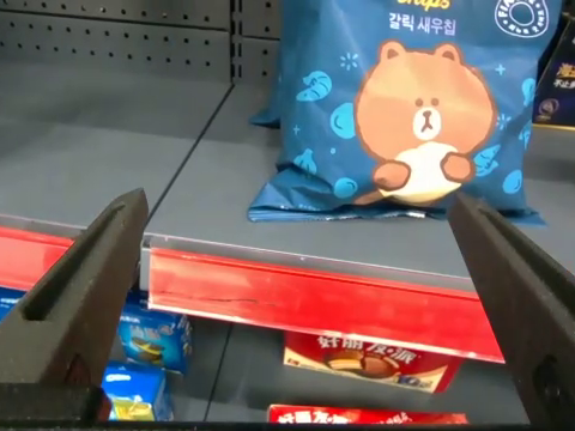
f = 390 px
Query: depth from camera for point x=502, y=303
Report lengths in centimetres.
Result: 9.6
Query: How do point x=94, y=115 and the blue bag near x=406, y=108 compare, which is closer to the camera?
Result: blue bag near x=406, y=108
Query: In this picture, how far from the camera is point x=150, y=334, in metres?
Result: 0.515
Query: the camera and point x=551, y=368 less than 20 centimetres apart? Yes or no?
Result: Yes
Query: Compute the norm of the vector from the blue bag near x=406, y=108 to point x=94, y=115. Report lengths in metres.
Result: 0.290
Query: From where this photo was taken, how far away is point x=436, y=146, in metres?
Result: 0.230
